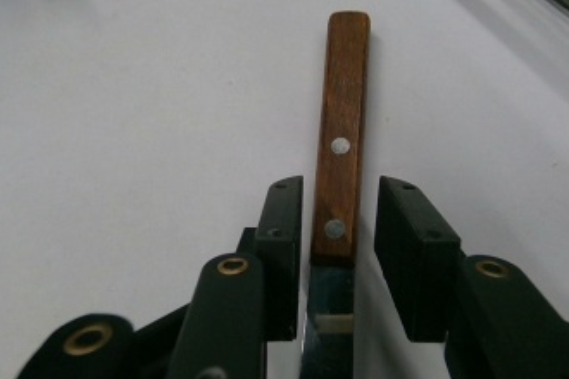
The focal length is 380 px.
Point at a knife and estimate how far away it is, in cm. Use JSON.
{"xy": [326, 355], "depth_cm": 8.0}
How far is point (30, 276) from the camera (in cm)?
12.1
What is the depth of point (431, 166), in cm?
12.5
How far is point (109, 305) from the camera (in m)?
0.114
